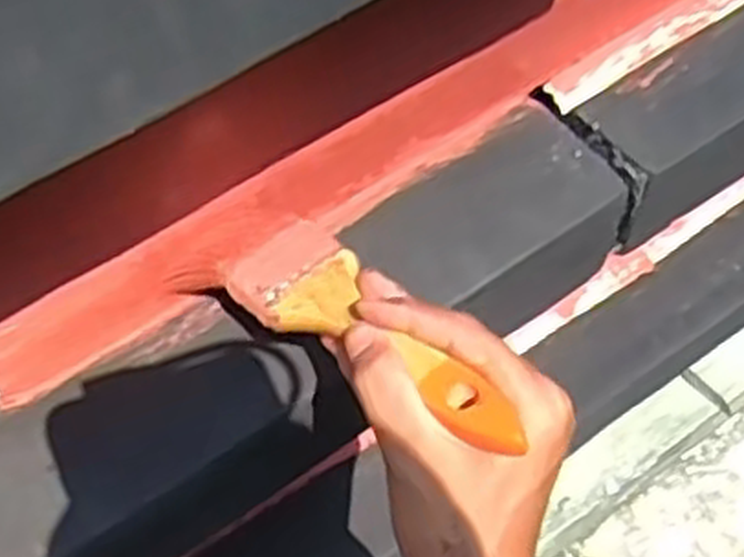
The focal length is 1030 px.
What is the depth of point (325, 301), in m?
0.417
